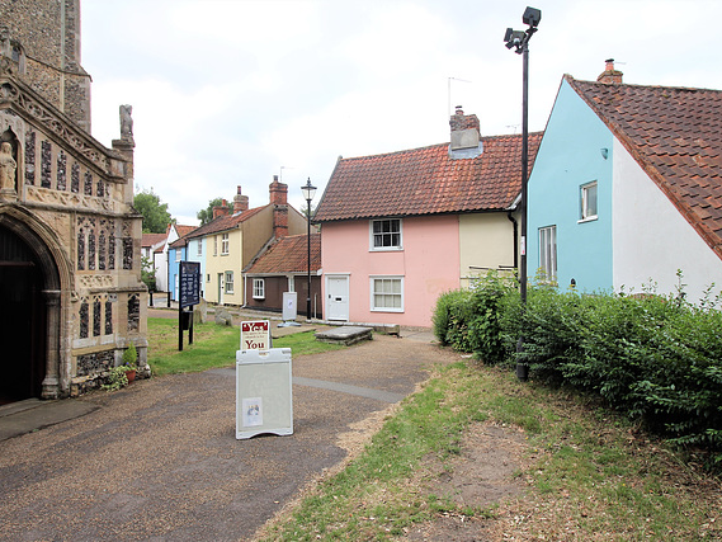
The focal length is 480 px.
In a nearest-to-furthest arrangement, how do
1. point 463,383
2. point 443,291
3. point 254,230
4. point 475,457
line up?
point 475,457, point 463,383, point 443,291, point 254,230

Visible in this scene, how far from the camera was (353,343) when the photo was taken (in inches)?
623

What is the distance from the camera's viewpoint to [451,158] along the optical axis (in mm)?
22217

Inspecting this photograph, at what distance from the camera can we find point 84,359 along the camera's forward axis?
10.1m

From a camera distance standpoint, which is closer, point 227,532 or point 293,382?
point 227,532

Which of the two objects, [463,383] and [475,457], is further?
[463,383]

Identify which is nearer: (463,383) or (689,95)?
(463,383)

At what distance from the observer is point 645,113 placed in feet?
37.0

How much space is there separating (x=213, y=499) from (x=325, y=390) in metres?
4.72

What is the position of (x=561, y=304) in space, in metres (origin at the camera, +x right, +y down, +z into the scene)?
(3.33, 0.55, 7.90)

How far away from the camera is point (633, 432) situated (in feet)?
19.1

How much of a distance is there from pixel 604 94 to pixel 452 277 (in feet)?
32.6

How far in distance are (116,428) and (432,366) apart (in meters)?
7.09

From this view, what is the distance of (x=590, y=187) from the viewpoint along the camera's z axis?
41.0ft

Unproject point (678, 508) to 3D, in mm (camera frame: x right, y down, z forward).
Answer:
(2773, 2074, 4145)

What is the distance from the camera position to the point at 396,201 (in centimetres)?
2194

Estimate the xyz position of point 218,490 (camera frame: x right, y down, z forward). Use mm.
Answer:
(-1526, 2360, 5196)

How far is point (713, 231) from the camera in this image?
7564 millimetres

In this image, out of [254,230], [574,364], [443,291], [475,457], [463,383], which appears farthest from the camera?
[254,230]

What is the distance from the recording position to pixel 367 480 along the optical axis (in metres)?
5.20

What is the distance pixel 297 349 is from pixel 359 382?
15.7ft

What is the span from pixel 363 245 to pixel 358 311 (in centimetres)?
315

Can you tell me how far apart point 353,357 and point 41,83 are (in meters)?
13.0
